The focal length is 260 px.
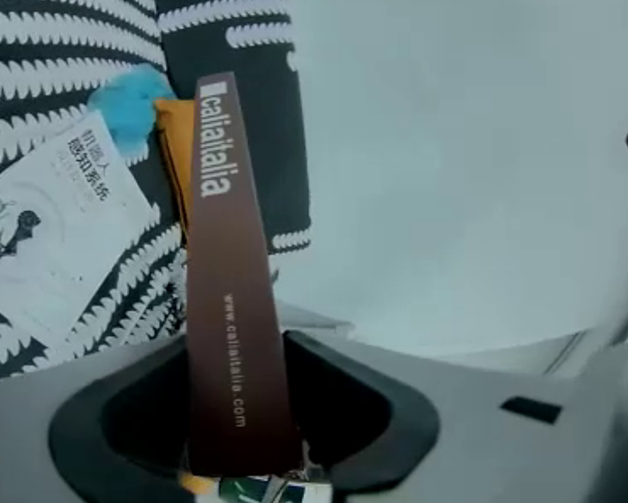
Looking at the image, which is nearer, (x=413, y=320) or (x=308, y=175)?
(x=308, y=175)

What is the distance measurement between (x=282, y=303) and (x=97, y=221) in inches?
31.81

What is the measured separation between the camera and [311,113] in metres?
0.617

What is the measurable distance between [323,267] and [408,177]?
0.398 m

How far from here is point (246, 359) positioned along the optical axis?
0.310 ft

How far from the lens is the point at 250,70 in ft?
1.547

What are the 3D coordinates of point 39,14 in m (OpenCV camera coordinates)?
(-0.301, -0.279, 0.109)

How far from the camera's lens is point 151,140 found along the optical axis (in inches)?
14.99

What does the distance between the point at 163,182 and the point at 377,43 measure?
0.603m

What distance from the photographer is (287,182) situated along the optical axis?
65.1 cm

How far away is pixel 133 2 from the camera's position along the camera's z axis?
27.2 cm

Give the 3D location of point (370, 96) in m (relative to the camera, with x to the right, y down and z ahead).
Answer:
(0.162, -0.386, 0.599)

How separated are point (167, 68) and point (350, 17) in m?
0.458

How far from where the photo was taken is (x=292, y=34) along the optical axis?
0.483 m

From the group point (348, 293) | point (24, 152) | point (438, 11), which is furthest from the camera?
point (348, 293)

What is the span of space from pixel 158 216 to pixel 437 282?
0.923m

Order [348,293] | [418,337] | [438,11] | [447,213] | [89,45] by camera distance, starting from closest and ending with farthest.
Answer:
1. [89,45]
2. [438,11]
3. [447,213]
4. [348,293]
5. [418,337]

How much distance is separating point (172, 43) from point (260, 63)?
0.209 meters

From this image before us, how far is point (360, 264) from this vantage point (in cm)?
89.6

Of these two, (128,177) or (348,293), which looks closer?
(128,177)

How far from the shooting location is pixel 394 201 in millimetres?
767

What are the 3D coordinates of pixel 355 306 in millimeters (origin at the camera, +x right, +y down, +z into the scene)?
(162, 211, 1015)
